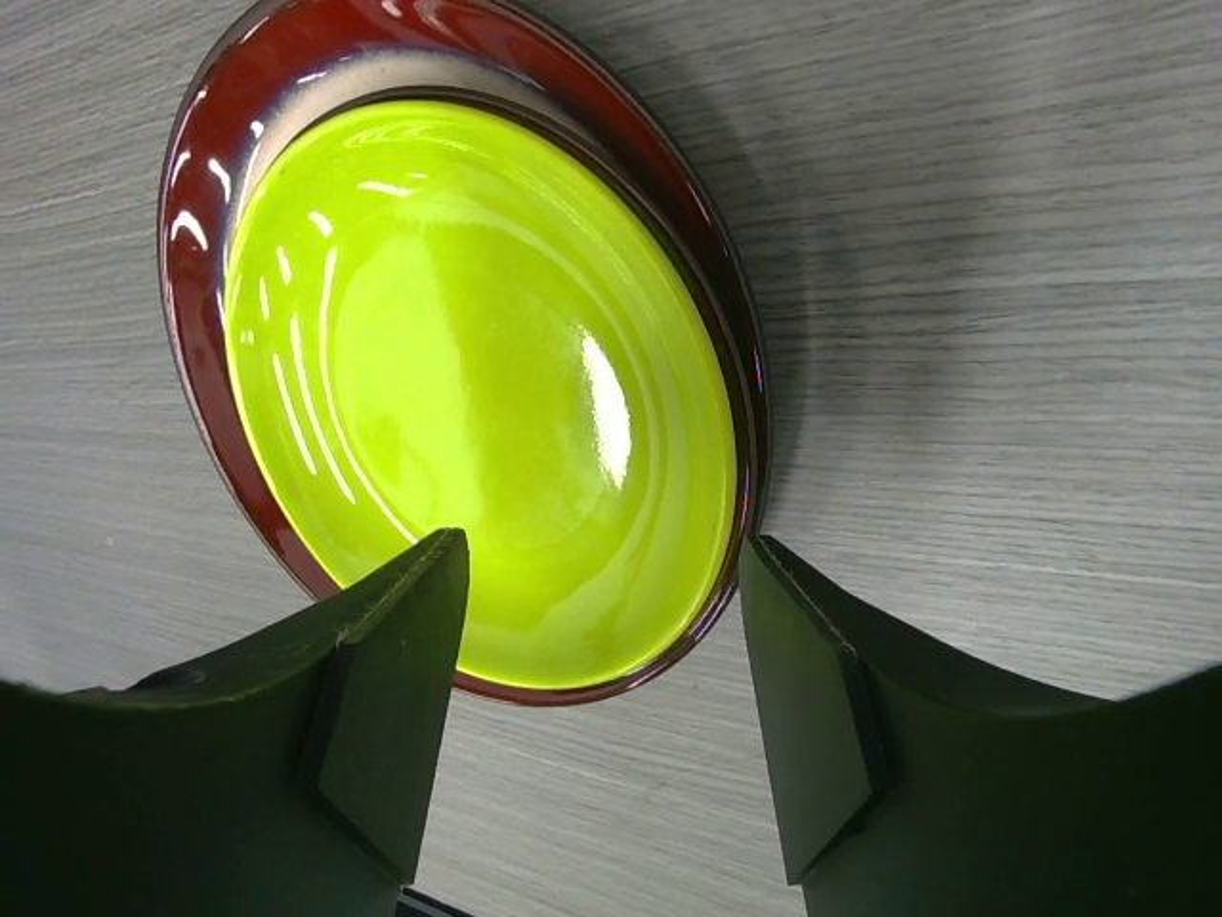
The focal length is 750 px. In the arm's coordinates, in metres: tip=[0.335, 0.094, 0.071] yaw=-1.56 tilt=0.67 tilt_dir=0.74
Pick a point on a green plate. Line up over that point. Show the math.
Green plate: pixel (468, 344)
Spot straight below the gripper: (650, 502)
Error right in the image ≈ -0.053 m
Error up in the image ≈ 0.029 m
Image right, in the arm's axes = (cos(yaw), sin(yaw)) = (cos(-1.56), sin(-1.56)) = (0.011, -1.000)
Image up, in the arm's axes = (-sin(yaw), cos(yaw)) = (1.000, 0.011)
Move = error right × image right + error up × image up = -0.053 × (0.011, -1.000) + 0.029 × (1.000, 0.011) = (0.028, 0.053) m
Goal = tip + move = (0.335, 0.094) + (0.028, 0.053) = (0.363, 0.147) m
Distance to move = √(0.028² + 0.053²) = 0.060 m
Already lined up (within 0.02 m)? 0.060 ≥ 0.02, so no
